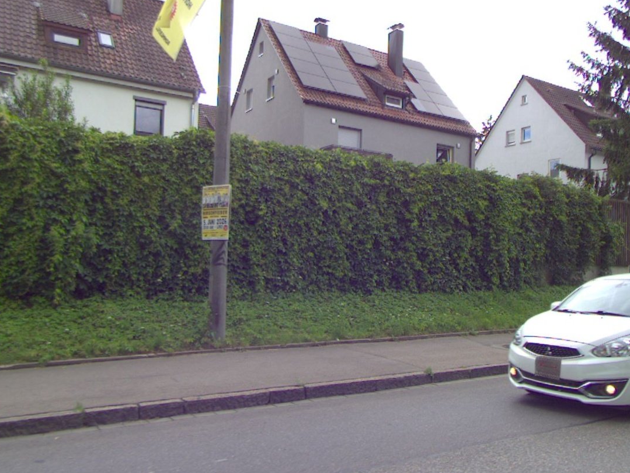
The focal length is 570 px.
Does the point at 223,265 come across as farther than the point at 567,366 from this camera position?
Yes

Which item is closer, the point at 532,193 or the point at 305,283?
the point at 305,283

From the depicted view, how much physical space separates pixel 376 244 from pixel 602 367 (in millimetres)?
7110

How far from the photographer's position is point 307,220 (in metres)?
12.1

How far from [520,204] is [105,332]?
36.5 feet

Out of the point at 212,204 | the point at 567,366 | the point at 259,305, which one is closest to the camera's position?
the point at 567,366

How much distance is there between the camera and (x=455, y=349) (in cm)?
928

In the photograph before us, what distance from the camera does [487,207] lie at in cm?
1483

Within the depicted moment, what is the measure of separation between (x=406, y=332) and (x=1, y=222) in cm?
726

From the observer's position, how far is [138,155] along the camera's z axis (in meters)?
10.6

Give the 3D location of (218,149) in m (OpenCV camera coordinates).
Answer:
(-1.56, -1.33, 9.29)

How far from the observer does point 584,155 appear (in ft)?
118

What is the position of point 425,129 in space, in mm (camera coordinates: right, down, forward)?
(5565, -5148, 29022)

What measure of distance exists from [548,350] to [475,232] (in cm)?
801

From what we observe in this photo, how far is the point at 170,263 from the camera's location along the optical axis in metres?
10.7

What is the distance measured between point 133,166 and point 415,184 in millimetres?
6561

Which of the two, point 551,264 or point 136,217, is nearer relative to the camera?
point 136,217

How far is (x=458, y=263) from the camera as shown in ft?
46.8

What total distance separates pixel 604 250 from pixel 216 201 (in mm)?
13859

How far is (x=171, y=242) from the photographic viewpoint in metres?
10.9

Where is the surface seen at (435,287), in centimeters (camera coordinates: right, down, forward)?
(286, 116, 1364)

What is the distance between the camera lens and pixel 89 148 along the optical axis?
10.2 meters

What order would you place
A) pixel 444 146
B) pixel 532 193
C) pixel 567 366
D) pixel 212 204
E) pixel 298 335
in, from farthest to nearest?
pixel 444 146
pixel 532 193
pixel 298 335
pixel 212 204
pixel 567 366
